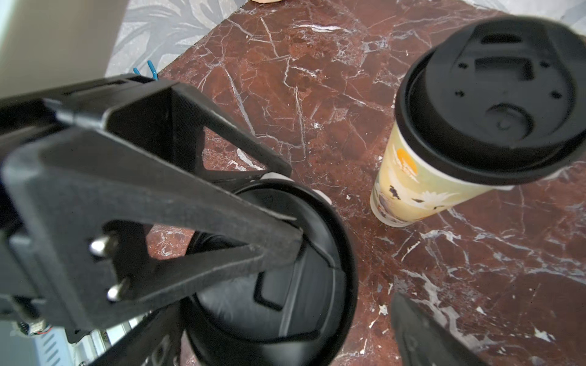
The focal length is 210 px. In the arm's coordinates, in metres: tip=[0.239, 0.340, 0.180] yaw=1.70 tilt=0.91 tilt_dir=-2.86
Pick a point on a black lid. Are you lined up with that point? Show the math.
Black lid: at (491, 111)
Going straight down, the gripper lands at: (287, 301)
Gap right in the picture ≈ 0.105 m
Gap up in the picture ≈ 0.081 m
Picture right, in the arm's axes = (cos(yaw), sin(yaw)) = (cos(1.70), sin(1.70)) = (-0.129, 0.992)
Picture up, in the arm's axes = (-sin(yaw), cos(yaw)) = (-0.992, -0.129)
Move = gap right × picture right + gap up × picture up = 0.105 × (-0.129, 0.992) + 0.081 × (-0.992, -0.129) = (-0.094, 0.094) m
Goal = tip + move = (0.239, 0.340) + (-0.094, 0.094) = (0.145, 0.434) m
Length of the move = √((-0.094)² + 0.094²) = 0.133 m
Lined up (within 0.02 m)? 0.133 ≥ 0.02, so no
